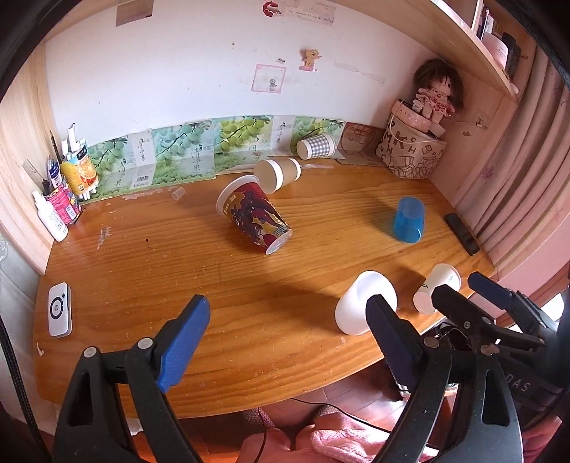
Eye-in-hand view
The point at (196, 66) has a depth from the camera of 324 millimetres.
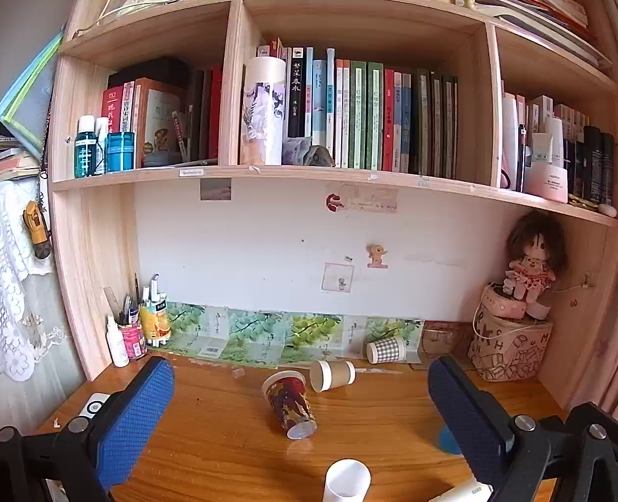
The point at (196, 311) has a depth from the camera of 782 millimetres.
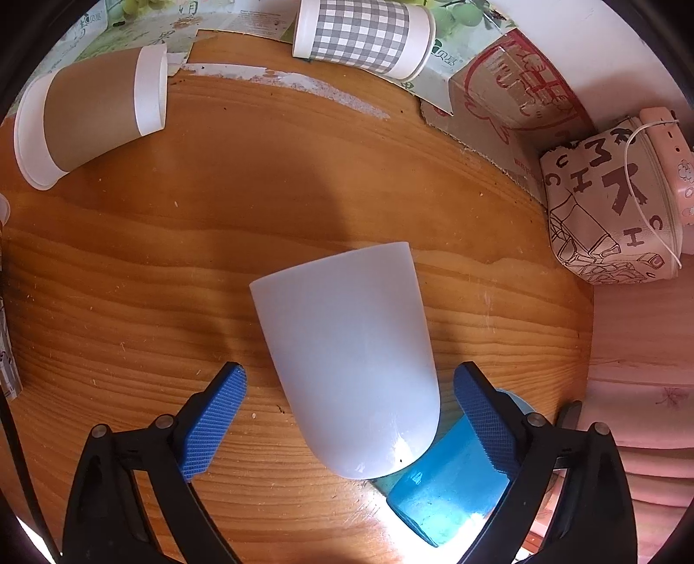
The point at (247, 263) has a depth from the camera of 122 millimetres.
